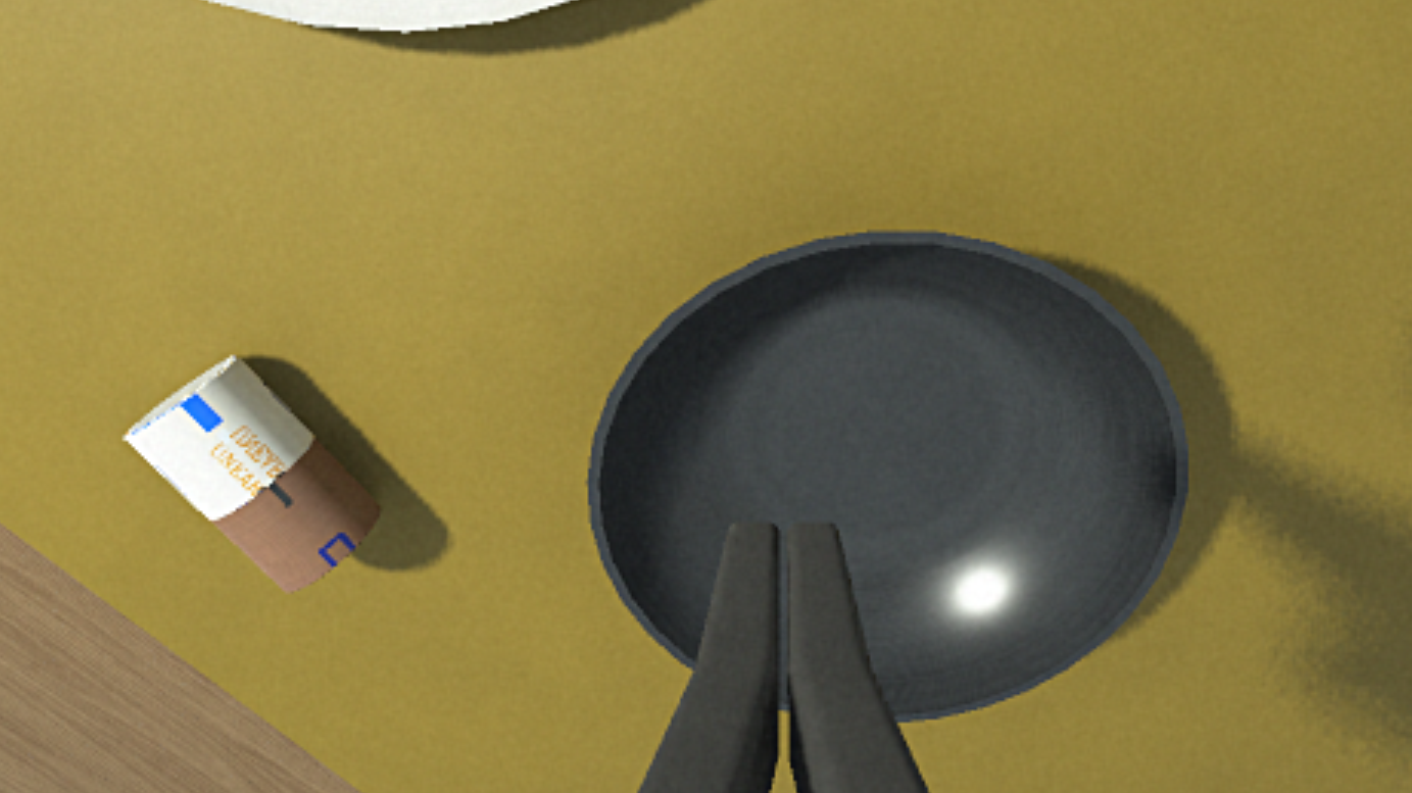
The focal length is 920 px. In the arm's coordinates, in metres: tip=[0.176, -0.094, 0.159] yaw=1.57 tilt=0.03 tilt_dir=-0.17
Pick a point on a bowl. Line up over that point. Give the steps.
Bowl: pixel (908, 439)
Where the gripper would land: (786, 175)
Offset right in the picture ≈ 0.036 m
Offset up in the picture ≈ -0.080 m
Picture right, in the arm's axes = (cos(yaw), sin(yaw)) = (cos(1.57), sin(1.57)) = (0.001, 1.000)
Picture up, in the arm's axes = (-sin(yaw), cos(yaw)) = (-1.000, 0.001)
Move = offset right × picture right + offset up × picture up = 0.036 × (0.001, 1.000) + (-0.080) × (-1.000, 0.001) = (0.080, 0.036) m
Target = tip + move = (0.176, -0.094) + (0.080, 0.036) = (0.256, -0.058) m
Distance to move = √(0.080² + 0.036²) = 0.088 m
Already lined up (within 0.02 m)? 0.088 ≥ 0.02, so no
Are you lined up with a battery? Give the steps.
Battery: pixel (258, 473)
Where the gripper would land: (786, 175)
Offset right in the picture ≈ -0.141 m
Offset up in the picture ≈ -0.075 m
Picture right, in the arm's axes = (cos(yaw), sin(yaw)) = (cos(1.57), sin(1.57)) = (0.001, 1.000)
Picture up, in the arm's axes = (-sin(yaw), cos(yaw)) = (-1.000, 0.001)
Move = offset right × picture right + offset up × picture up = -0.141 × (0.001, 1.000) + (-0.075) × (-1.000, 0.001) = (0.075, -0.141) m
Target = tip + move = (0.176, -0.094) + (0.075, -0.141) = (0.251, -0.235) m
Distance to move = √(0.075² + (-0.141)²) = 0.160 m
Lined up (within 0.02 m)? 0.160 ≥ 0.02, so no
